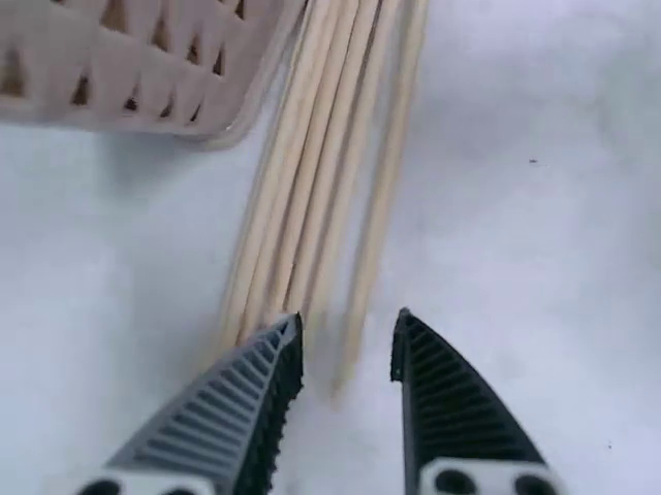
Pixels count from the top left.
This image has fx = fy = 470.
**What is the depth value of point (x=17, y=285)?**
Looks like 7.2in.

**How far away does point (x=293, y=458) sit from the point where this was shot?**
7.2in or so.

**Can you tell me whether point (x=566, y=365) or point (x=17, y=370) is closer to the camera?**
Pretty sure it's point (x=566, y=365).

**Camera-to-point (x=25, y=427) range?**
Around 7.9in.

**Estimate how far from the lens point (x=640, y=75) is.**
I'd say 5.4in.

**please estimate depth for point (x=284, y=227)**
Close to 6.5in.

